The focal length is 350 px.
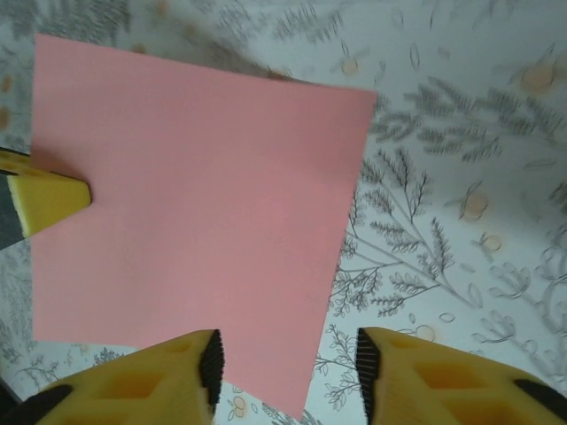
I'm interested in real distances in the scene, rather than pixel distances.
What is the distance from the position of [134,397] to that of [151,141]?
0.557 feet

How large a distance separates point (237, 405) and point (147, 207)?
14.3 cm

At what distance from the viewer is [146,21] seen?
0.276 m

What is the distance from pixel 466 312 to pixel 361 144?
0.100 m

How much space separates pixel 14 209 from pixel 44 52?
0.091m

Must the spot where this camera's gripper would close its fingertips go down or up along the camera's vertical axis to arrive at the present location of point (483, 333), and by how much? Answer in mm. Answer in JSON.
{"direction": "down", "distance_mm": 21}

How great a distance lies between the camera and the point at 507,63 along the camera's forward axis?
158 mm

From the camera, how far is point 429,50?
0.174 meters

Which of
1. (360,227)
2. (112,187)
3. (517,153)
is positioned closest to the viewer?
(517,153)

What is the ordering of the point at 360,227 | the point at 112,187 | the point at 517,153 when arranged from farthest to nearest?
the point at 112,187 > the point at 360,227 > the point at 517,153

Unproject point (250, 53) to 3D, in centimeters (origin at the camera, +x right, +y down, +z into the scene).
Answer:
(-2.4, -10.4, 22.7)

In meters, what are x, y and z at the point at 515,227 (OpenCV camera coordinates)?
(0.104, 0.007, 0.155)

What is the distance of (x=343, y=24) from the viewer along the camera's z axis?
0.196 meters

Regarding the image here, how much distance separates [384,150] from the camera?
0.184 meters

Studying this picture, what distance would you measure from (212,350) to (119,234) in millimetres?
165

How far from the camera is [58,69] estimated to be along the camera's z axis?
0.650ft

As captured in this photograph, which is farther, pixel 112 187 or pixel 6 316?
pixel 6 316

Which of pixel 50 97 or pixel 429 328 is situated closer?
pixel 429 328

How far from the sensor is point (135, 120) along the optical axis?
0.207 m

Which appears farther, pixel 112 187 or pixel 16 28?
pixel 16 28

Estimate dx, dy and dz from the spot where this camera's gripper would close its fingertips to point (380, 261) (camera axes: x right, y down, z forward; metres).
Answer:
(0.049, -0.009, 0.091)

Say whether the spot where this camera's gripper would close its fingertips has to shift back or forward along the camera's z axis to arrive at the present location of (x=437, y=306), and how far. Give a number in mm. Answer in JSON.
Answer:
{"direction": "forward", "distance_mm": 77}

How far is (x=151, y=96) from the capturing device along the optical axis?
0.674 feet

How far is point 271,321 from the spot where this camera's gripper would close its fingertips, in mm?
126

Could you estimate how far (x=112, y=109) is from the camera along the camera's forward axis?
8.06 inches

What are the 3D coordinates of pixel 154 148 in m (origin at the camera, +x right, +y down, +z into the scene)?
(-0.081, -0.039, 0.212)

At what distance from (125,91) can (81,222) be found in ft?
0.282
